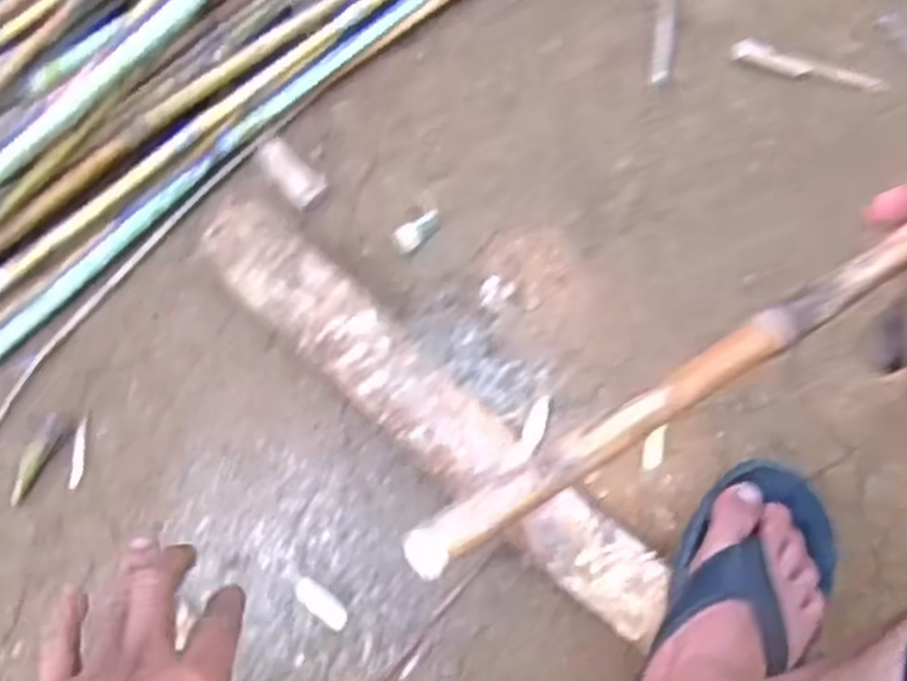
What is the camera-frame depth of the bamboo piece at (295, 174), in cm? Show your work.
Edge pixels: (259, 145), (318, 199)
True size across the line of sight ≈ 6.7 cm
Apparent size = √((318 - 259)² + (199 - 145)²) = 80 px
Focal length ≈ 990 px
Distance from the camera = focal length × true size / apparent size = 990 × 6.7 / 80 = 82.9 cm
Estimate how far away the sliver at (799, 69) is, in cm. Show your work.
Edge pixels: (730, 47), (882, 92)
True size across the line of sight ≈ 13.9 cm
Apparent size = √((882 - 730)² + (92 - 47)²) = 159 px
Distance from the camera = focal length × true size / apparent size = 990 × 13.9 / 159 = 86.5 cm
